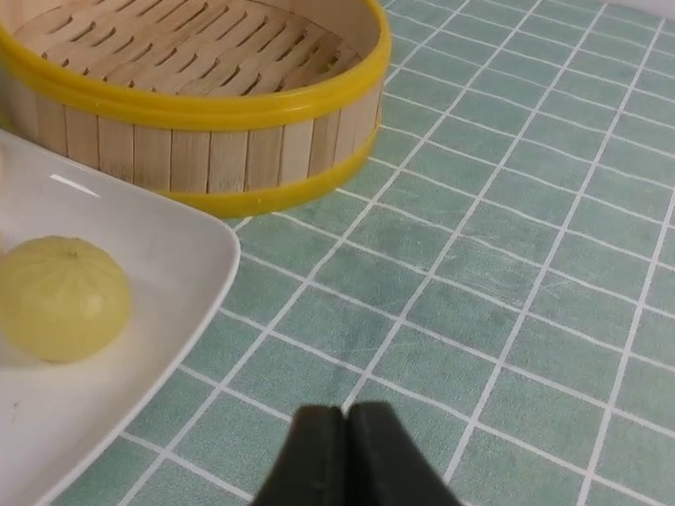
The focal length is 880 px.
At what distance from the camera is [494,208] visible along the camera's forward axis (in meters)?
0.492

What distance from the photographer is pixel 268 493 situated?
0.298 feet

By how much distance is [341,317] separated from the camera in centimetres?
40.4

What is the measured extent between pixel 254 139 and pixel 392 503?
35.0cm

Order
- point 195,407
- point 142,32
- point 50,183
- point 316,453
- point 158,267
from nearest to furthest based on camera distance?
point 316,453
point 195,407
point 158,267
point 50,183
point 142,32

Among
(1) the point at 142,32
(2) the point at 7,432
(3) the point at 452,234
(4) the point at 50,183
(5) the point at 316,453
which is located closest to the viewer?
(5) the point at 316,453

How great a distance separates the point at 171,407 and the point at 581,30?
504mm

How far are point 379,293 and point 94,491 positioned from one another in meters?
0.166

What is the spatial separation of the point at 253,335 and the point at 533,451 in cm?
12.6

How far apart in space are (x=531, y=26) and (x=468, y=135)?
0.651ft

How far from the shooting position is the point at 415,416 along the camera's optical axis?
0.363 meters

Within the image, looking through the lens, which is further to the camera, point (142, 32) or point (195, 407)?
point (142, 32)

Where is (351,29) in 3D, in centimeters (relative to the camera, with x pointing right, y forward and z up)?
(0.8, 54.9, 14.0)

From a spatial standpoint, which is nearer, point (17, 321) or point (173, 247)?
point (17, 321)

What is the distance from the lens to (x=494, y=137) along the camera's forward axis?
55.5cm

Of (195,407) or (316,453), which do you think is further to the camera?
(195,407)

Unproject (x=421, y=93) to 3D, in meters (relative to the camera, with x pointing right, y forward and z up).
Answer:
(0.056, 0.590, 0.107)

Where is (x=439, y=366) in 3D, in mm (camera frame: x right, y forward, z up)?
(45, 388, -50)

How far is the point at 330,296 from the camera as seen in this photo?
414 millimetres

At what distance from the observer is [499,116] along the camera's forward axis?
57.9cm

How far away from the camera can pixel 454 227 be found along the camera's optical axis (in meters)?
0.473

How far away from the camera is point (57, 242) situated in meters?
0.346

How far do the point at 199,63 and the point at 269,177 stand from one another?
119 millimetres
